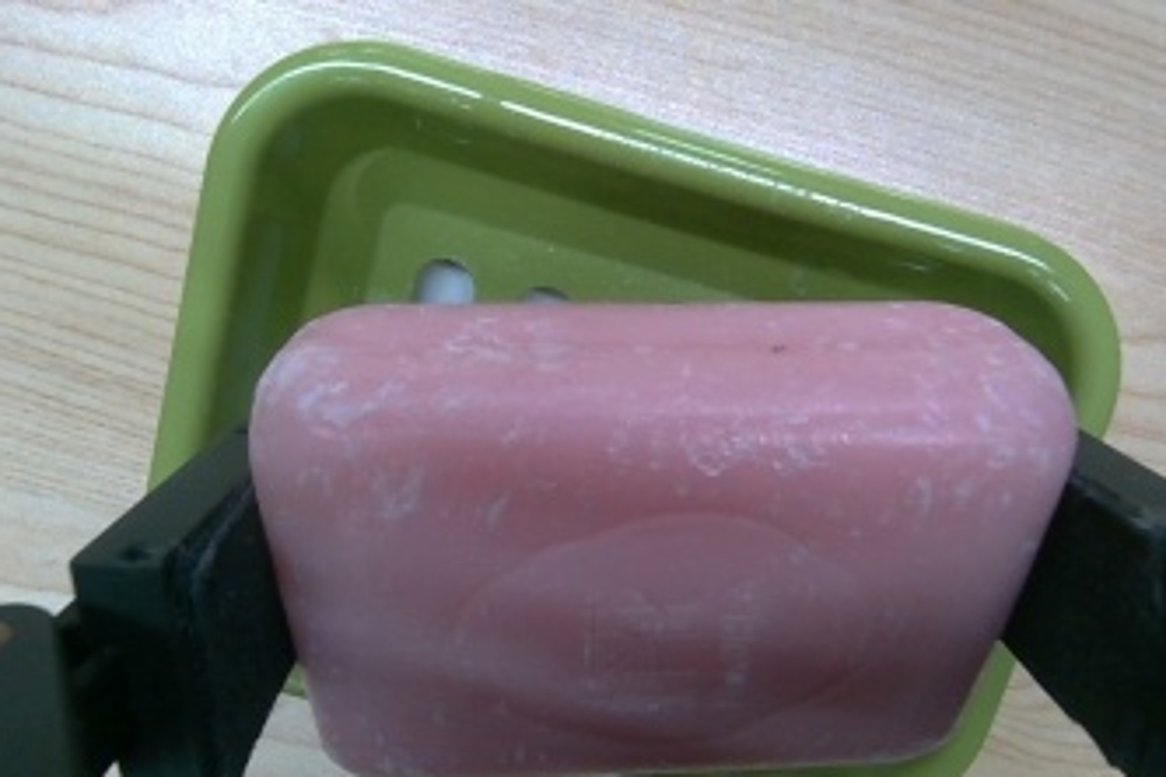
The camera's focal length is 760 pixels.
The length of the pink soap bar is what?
7.2 centimetres.
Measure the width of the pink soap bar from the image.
4.8 centimetres.
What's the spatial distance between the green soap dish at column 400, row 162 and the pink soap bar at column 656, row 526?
8.0 centimetres.
